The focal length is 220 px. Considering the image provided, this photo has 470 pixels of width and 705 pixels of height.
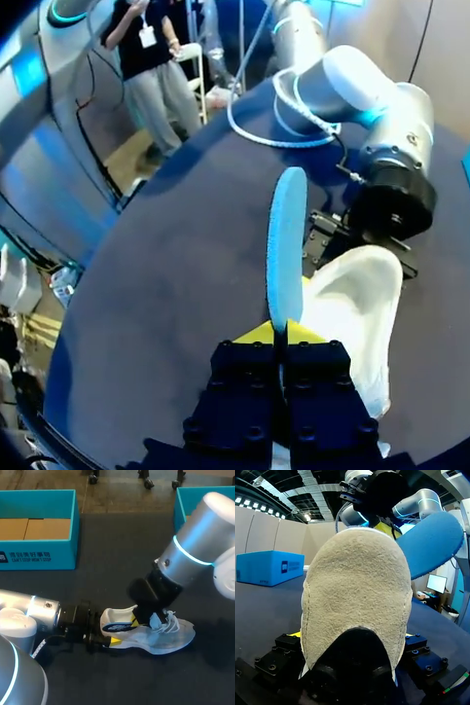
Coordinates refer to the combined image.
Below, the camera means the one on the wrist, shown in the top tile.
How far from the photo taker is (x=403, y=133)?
0.568ft

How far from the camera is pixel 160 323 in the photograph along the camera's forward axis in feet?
0.796

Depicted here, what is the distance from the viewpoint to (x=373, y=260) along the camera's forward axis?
0.126m

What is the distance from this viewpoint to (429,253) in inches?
8.81

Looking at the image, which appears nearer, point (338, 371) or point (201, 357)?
point (338, 371)

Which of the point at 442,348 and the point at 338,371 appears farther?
the point at 442,348

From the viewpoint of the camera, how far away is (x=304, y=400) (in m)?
0.055

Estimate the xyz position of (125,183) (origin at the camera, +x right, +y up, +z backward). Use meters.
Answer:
(-0.935, 0.419, -1.610)

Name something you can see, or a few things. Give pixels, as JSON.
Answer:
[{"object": "insole", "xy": [285, 235]}]

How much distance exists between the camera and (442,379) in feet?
0.429

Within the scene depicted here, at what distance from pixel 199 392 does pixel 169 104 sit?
1624mm

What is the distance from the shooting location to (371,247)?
0.127 m

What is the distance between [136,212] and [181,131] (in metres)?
1.639

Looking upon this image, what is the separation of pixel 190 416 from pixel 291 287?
20.8 centimetres

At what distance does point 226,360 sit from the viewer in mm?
79

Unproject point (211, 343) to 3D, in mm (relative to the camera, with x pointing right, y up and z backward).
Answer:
(-31, -120, -223)

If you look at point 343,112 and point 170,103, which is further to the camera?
point 170,103

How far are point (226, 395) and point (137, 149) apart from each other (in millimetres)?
2213
